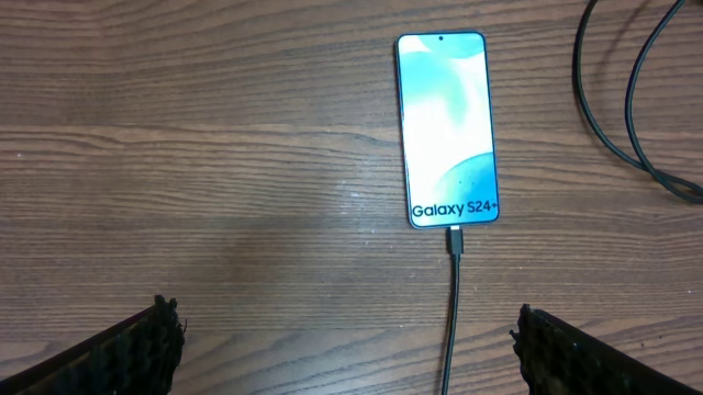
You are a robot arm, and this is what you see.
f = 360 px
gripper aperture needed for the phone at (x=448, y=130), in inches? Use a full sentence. From the image, the width of the phone at (x=448, y=130) is estimated at 2.9 inches.
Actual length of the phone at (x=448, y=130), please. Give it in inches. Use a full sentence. Based on the photo, the length of the phone at (x=448, y=130) is estimated at 6.1 inches.
